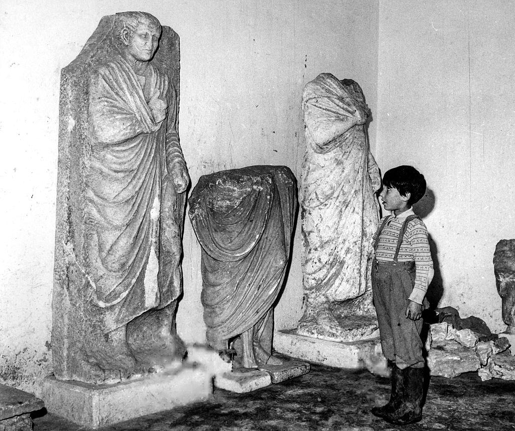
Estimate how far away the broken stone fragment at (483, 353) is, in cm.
499.2
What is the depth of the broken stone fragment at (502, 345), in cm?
513.3
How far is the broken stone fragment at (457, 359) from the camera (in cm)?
484.0
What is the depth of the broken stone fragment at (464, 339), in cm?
511.7
